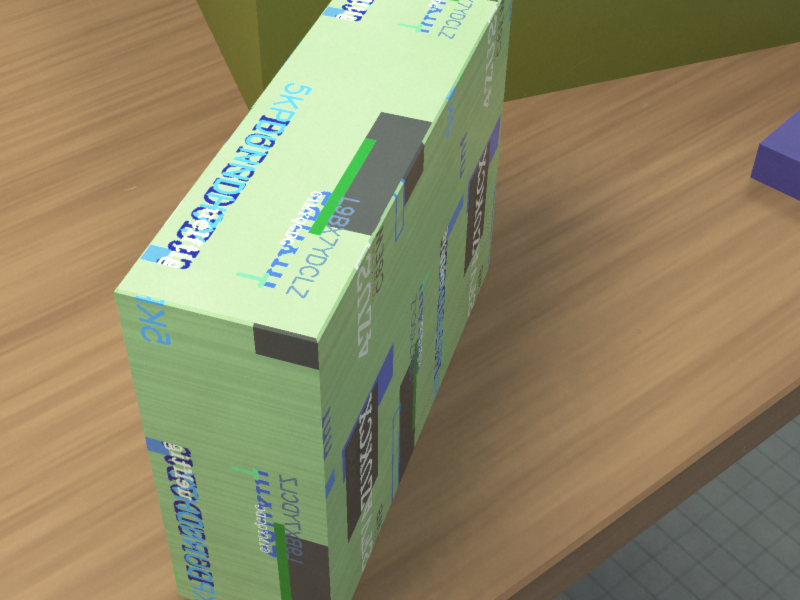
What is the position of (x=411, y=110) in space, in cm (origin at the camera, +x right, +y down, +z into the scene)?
(0.4, -6.0, 37.0)

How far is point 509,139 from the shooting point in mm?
611

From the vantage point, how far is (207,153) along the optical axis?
598mm

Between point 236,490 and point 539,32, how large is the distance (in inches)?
13.73

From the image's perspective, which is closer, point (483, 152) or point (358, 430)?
point (358, 430)

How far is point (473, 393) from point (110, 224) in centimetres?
19.9

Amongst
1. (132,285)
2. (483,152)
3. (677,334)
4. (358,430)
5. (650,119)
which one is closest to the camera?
(132,285)

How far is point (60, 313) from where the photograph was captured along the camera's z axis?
1.681 feet

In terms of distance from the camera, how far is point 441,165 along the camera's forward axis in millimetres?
389

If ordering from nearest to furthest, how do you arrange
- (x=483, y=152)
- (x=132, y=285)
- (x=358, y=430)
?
(x=132, y=285) < (x=358, y=430) < (x=483, y=152)

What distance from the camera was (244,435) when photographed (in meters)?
0.333

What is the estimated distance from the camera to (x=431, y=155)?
1.217 ft

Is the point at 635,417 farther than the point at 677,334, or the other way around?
the point at 677,334

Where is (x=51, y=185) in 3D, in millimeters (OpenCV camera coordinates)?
(-172, -57, 578)

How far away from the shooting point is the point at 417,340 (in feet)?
1.367

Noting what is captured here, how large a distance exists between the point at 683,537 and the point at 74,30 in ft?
3.598

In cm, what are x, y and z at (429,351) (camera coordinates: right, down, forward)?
(1.1, 2.0, 44.3)

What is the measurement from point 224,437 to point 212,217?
0.208ft

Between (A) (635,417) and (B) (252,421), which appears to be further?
(A) (635,417)

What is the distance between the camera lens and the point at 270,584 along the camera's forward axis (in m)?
0.384

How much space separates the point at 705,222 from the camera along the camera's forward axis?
0.563m

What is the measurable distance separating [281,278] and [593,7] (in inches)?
14.25

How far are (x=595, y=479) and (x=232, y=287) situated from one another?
7.81 inches
